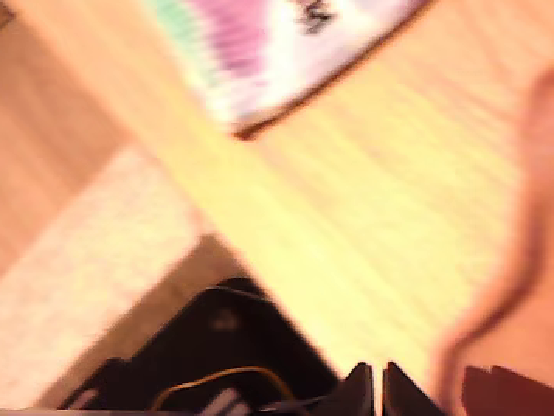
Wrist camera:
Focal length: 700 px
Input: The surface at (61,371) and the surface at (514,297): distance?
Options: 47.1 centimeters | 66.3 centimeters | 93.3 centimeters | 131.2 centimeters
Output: 93.3 centimeters
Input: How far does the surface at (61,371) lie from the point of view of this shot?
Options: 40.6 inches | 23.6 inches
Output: 40.6 inches
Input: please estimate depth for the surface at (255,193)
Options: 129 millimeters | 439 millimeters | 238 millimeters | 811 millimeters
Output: 238 millimeters
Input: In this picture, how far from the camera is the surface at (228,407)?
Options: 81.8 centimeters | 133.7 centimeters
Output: 81.8 centimeters
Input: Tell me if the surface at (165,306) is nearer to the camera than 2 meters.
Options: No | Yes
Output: Yes
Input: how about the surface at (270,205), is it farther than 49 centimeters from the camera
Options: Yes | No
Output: No
